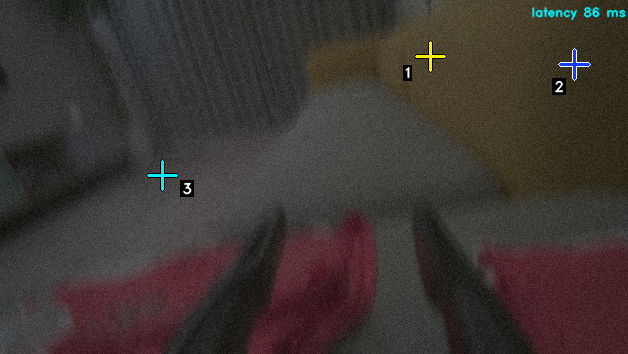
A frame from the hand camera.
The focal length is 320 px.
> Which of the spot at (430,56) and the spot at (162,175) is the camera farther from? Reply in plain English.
For the spot at (430,56) versus the spot at (162,175), the deeper object is the spot at (162,175).
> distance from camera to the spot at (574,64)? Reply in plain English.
Relative to the camera, the spot at (574,64) sits at a depth of 0.40 metres.
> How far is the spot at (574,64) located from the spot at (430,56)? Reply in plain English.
The distance separating the spot at (574,64) and the spot at (430,56) is roughly 0.65 metres.
